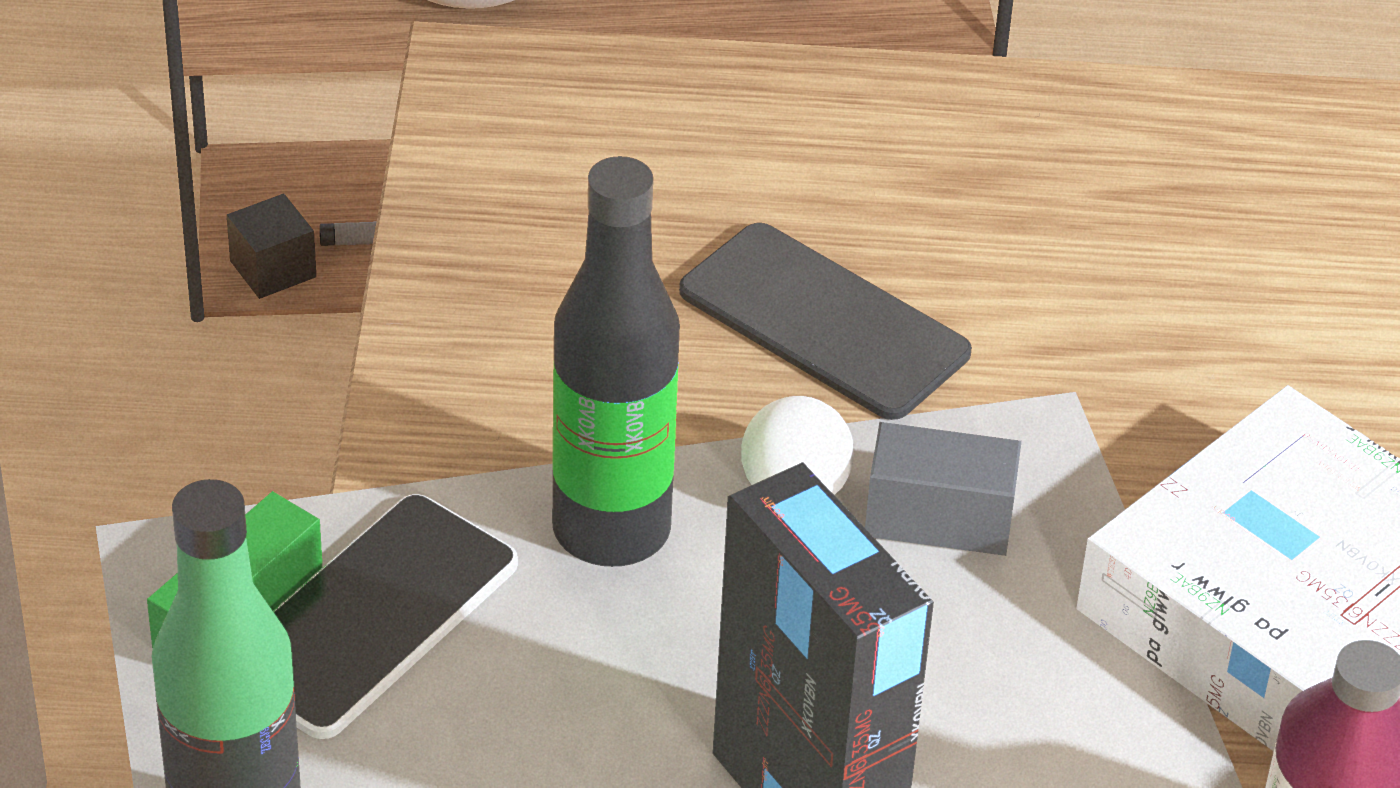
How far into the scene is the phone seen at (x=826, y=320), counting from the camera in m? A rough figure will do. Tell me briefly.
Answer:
The phone seen at (x=826, y=320) sits 1.9 m from the camera.
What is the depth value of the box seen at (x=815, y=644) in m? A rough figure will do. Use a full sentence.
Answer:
From where the picture was taken, the box seen at (x=815, y=644) is about 1.6 m away.
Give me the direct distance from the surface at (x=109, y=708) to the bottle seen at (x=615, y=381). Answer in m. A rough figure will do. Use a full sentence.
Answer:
The bottle seen at (x=615, y=381) lies at a distance from the surface at (x=109, y=708) of about 1.1 m.
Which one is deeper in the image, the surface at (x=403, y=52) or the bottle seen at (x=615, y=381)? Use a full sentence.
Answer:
In terms of distance to the camera, between the bottle seen at (x=615, y=381) and the surface at (x=403, y=52) the larger belongs to the surface at (x=403, y=52).
